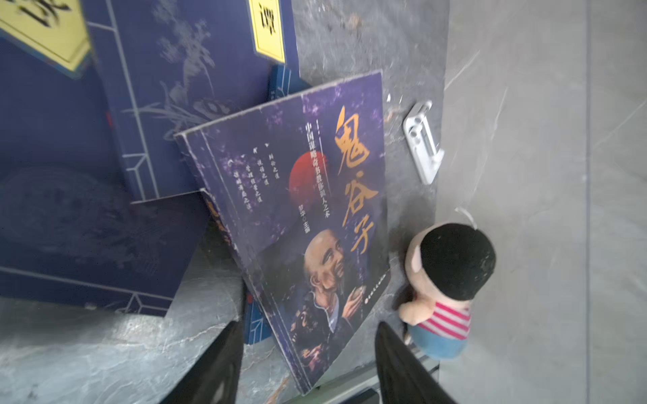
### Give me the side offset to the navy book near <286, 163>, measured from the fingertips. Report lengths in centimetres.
left by 1.2 centimetres

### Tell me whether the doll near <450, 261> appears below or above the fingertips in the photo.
above

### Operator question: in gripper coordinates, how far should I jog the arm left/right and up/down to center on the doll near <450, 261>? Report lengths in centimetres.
right by 17.9 centimetres, down by 10.1 centimetres

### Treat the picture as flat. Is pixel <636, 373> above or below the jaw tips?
below

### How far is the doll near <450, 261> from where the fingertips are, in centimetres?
around 25.9 centimetres

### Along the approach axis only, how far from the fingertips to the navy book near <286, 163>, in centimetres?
around 7.7 centimetres

